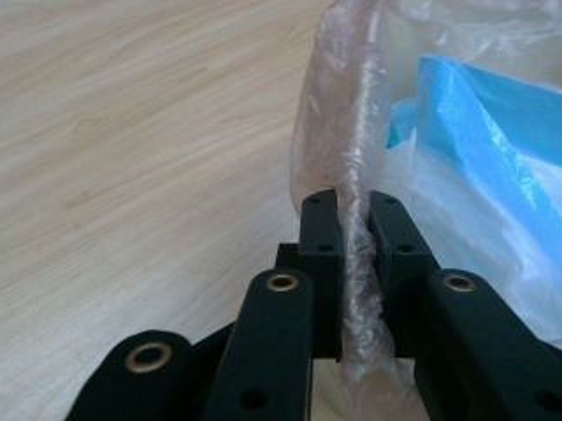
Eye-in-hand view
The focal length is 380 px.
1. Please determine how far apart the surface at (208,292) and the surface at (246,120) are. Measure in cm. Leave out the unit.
13.6
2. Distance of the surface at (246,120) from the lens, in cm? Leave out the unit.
29.3
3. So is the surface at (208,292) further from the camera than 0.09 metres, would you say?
Yep.
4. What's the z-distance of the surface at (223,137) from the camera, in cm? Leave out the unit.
28.3
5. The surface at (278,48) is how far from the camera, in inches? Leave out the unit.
13.3
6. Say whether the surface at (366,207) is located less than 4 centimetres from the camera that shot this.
Nope.
